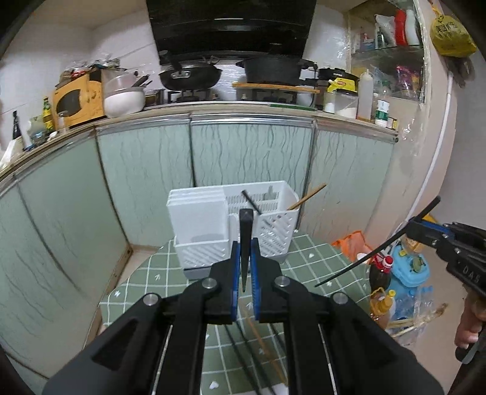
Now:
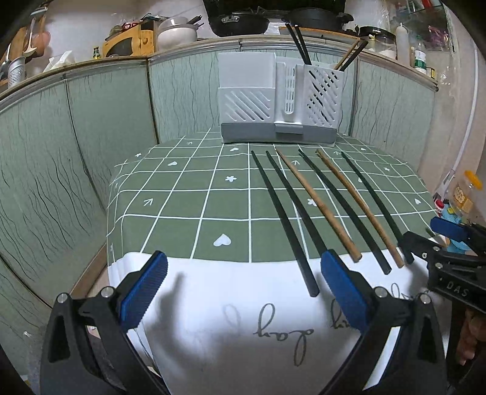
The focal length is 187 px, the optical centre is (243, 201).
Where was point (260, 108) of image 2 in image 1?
[216, 255]
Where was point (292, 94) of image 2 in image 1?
hidden
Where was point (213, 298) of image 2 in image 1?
out of view
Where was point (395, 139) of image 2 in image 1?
[348, 199]
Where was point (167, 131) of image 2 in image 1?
[124, 206]
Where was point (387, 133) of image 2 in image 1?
[339, 196]
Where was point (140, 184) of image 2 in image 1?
hidden
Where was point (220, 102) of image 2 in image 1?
[178, 255]
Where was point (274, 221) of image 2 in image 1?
[239, 370]
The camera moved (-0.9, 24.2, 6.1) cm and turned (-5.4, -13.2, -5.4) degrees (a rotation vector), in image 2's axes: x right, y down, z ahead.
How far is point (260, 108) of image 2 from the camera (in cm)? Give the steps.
Match in image 1: (216, 255)
Lens distortion: too large to triangulate
Depth by eye: about 31.1 cm
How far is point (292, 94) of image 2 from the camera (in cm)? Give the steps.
Match in image 1: hidden, so can't triangulate
Depth by eye: about 29.5 cm
